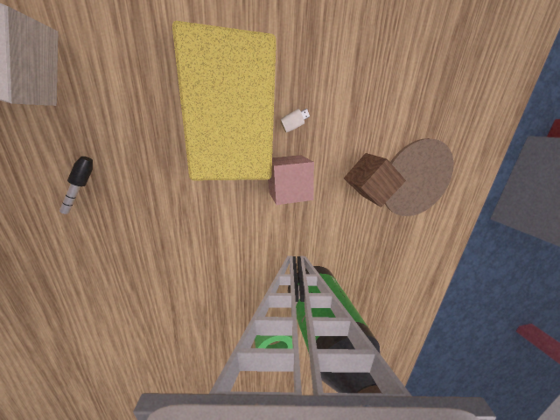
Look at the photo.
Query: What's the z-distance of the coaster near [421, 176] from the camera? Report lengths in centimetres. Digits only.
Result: 25.6
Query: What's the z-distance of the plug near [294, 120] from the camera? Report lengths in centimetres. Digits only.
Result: 19.7
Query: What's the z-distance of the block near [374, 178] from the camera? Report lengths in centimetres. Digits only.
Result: 20.7
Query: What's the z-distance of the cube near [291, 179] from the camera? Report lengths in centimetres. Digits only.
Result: 18.9
